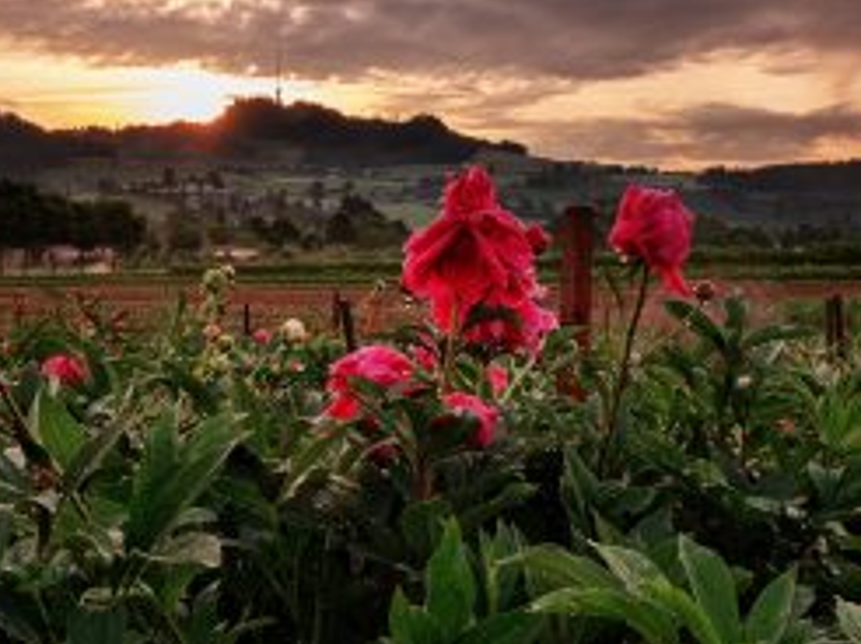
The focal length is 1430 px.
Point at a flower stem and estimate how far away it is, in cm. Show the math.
Position in the image: (624, 365)
Endpoints: (603, 467), (645, 267)
Apparent span = sqrt((645 - 603)^2 + (467 - 267)^2) = 204 px
Actual span: about 26.3 cm
Distance from the camera = focal length * actual span / apparent span = 1430 * 26.3 / 204 = 184.4 cm
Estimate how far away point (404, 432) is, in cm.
160.9
